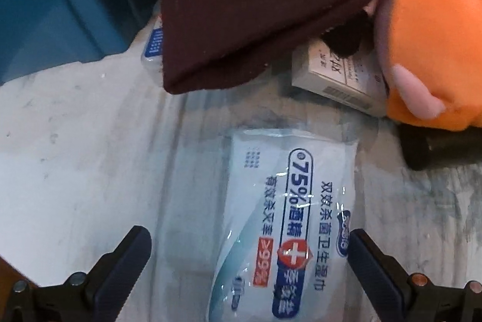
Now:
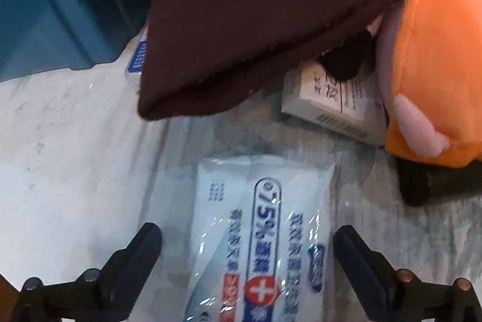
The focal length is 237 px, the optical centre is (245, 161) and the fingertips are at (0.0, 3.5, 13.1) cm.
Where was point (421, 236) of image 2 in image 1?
[427, 199]
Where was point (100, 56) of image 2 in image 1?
[111, 47]
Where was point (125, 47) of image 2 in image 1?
[134, 38]
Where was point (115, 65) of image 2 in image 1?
[127, 54]
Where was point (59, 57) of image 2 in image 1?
[68, 51]
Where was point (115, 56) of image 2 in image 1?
[125, 47]
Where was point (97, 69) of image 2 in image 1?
[108, 60]
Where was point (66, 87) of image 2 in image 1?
[77, 80]
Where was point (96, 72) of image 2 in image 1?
[107, 63]
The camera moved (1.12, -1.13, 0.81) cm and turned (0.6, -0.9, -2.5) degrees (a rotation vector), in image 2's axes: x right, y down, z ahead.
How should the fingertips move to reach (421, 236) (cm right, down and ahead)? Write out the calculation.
Match in image 1: (427, 199)
Lens distortion: too large to triangulate
Depth ≈ 9.1 cm
Right of the camera ≈ 8.9 cm
Down from the camera ≈ 3.8 cm
Offset = (right, down, depth) - fingertips = (8.9, 3.8, 9.1) - (0.0, 3.5, 13.1) = (8.9, 0.3, -4.0) cm
Between the fingers? no
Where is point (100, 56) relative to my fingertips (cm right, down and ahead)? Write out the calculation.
Match in image 1: (111, 47)
Lens distortion: too large to triangulate
Depth ≈ 14.4 cm
Right of the camera ≈ -11.2 cm
Down from the camera ≈ -8.1 cm
Offset = (right, down, depth) - fingertips = (-11.2, -8.1, 14.4) - (0.0, 3.5, 13.1) = (-11.2, -11.6, 1.3) cm
Between the fingers? no
